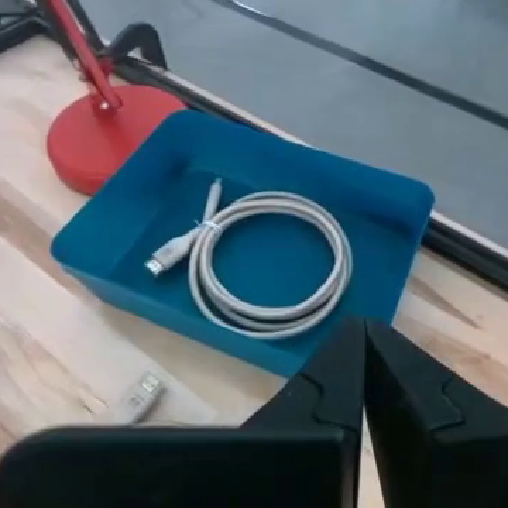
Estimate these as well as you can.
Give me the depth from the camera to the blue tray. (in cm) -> 41.8 centimeters
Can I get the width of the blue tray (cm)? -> 26.6 centimeters
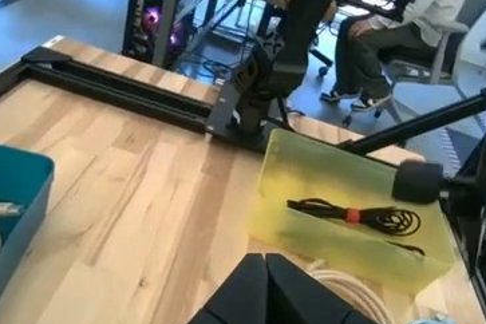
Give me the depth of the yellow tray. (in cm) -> 67.8 centimeters
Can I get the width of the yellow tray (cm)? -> 26.7 centimeters
